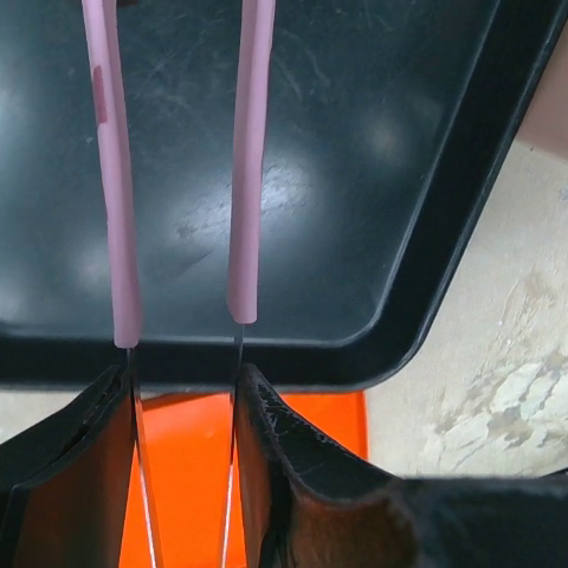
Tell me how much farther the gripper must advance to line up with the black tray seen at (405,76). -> It's 13.0 centimeters.
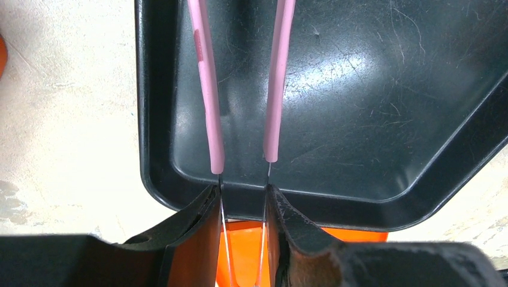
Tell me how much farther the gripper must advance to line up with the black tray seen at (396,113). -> It's 5.9 centimeters.
